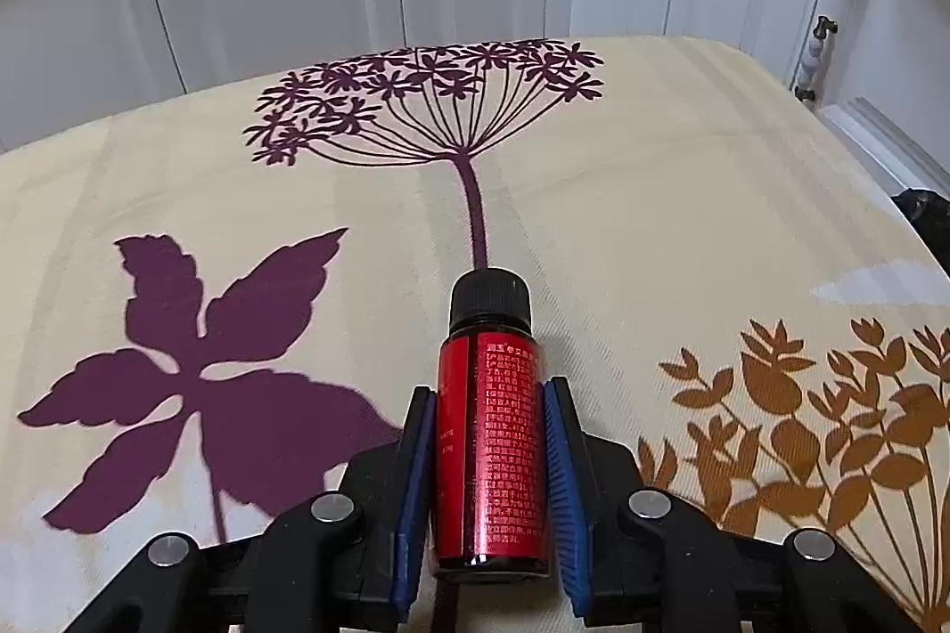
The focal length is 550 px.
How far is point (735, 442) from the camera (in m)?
0.129
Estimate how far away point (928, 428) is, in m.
0.123
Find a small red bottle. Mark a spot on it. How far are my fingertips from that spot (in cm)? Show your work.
Where the fingertips would meet: at (487, 409), depth: about 13.1 cm
Small red bottle: at (488, 383), depth: about 10.9 cm
Ahead = object depth - fingertip depth = 10.9 - 13.1 = -2.2 cm
Right of the fingertips: about 0.0 cm
Down from the fingertips: about -1.1 cm
Straight-line distance = sqrt(ahead^2 + right^2 + down^2) = sqrt((-2.2)^2 + 0.0^2 + (-1.1)^2) = 2.5 cm
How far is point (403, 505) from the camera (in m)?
0.082
